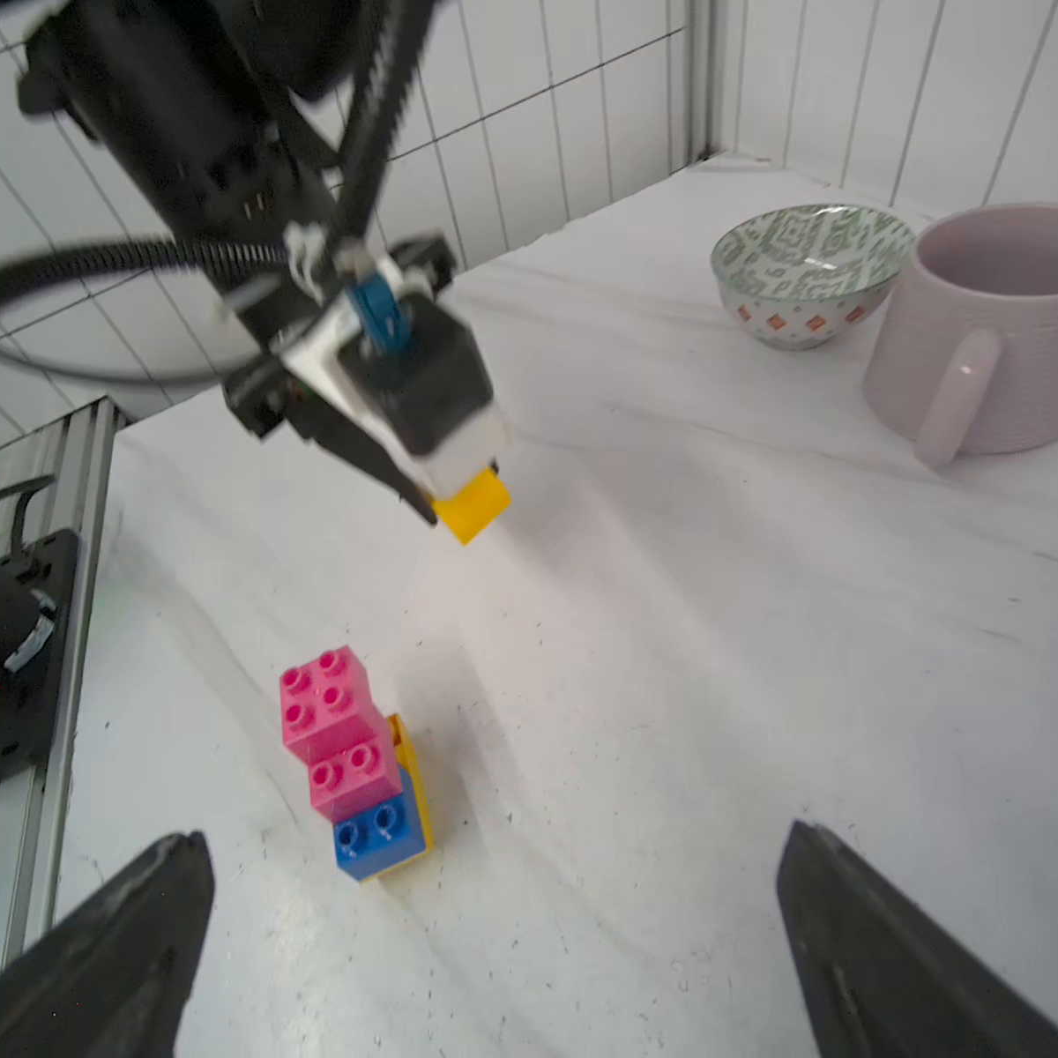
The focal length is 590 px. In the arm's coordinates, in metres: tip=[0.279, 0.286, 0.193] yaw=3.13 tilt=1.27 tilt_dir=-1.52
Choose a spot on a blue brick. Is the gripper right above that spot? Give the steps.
Blue brick: at (376, 839)
Spot straight below the gripper: (581, 1044)
Gap right in the image ≈ -0.074 m
Gap up in the image ≈ 0.057 m
Image right, in the arm's axes = (cos(yaw), sin(yaw)) = (cos(3.13), sin(3.13)) = (-1.000, 0.012)
Image up, in the arm's axes = (-sin(yaw), cos(yaw)) = (-0.012, -1.000)
Move = gap right × image right + gap up × image up = -0.074 × (-1.000, 0.012) + 0.057 × (-0.012, -1.000) = (0.073, -0.058) m
Goal = tip + move = (0.279, 0.286) + (0.073, -0.058) = (0.352, 0.228) m
Length of the move = √(0.073² + (-0.058)²) = 0.093 m
Lined up (within 0.02 m)? 0.093 ≥ 0.02, so no
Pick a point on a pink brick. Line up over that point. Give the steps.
Pink brick: at (329, 714)
Spot straight below the gripper: (581, 1044)
Gap right in the image ≈ -0.084 m
Gap up in the image ≈ 0.087 m
Image right, in the arm's axes = (cos(yaw), sin(yaw)) = (cos(3.13), sin(3.13)) = (-1.000, 0.012)
Image up, in the arm's axes = (-sin(yaw), cos(yaw)) = (-0.012, -1.000)
Move = gap right × image right + gap up × image up = -0.084 × (-1.000, 0.012) + 0.087 × (-0.012, -1.000) = (0.083, -0.088) m
Goal = tip + move = (0.279, 0.286) + (0.083, -0.088) = (0.362, 0.198) m
Length of the move = √(0.083² + (-0.088)²) = 0.121 m
Lined up before the move (within 0.02 m)? 0.121 ≥ 0.02, so no
